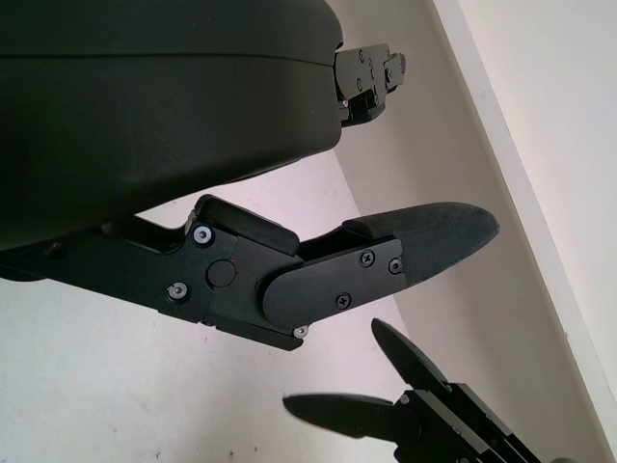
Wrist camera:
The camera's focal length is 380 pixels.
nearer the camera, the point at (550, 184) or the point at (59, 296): The point at (59, 296)
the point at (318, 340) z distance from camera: 31.0 centimeters
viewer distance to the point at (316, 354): 30.1 centimeters
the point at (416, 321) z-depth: 50.1 centimeters
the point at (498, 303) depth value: 46.2 centimeters
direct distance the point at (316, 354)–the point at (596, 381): 35.4 centimeters
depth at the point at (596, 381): 42.8 centimeters
